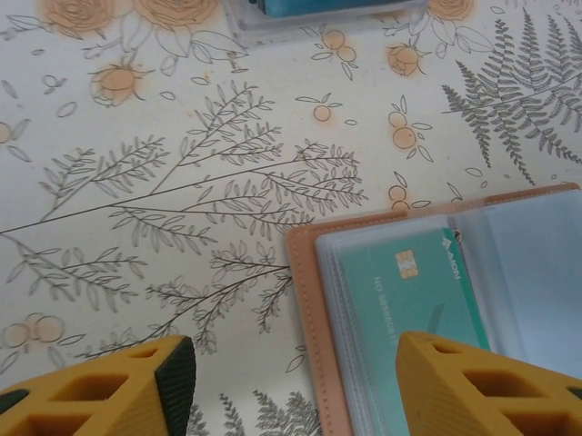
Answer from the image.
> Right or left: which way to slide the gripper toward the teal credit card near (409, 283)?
Right.
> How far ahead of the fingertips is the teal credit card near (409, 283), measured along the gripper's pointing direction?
Approx. 0.055 metres.
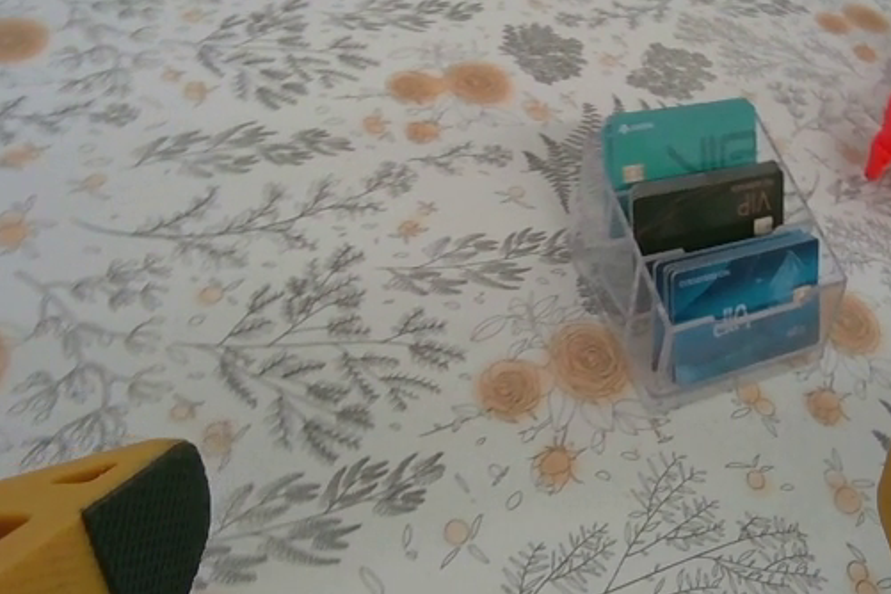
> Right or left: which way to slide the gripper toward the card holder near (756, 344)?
Right.
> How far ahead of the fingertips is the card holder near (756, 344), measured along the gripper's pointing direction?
Approx. 0.202 metres.
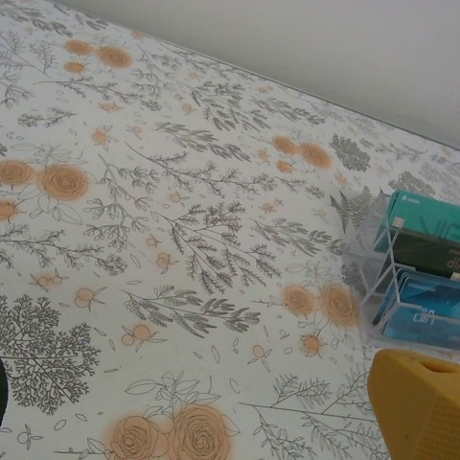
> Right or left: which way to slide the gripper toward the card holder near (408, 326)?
Right.
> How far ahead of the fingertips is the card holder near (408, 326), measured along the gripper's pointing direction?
Approx. 0.181 metres.
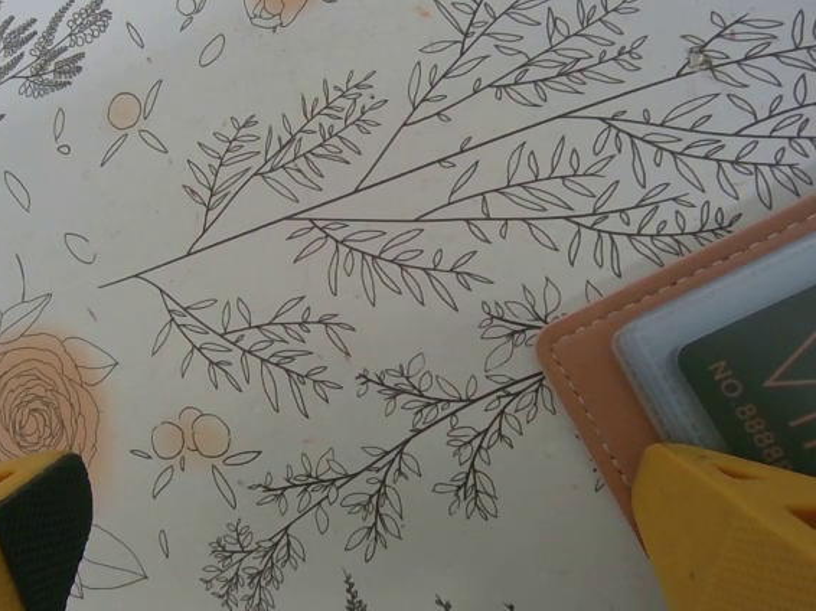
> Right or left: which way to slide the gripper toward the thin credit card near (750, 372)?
Right.
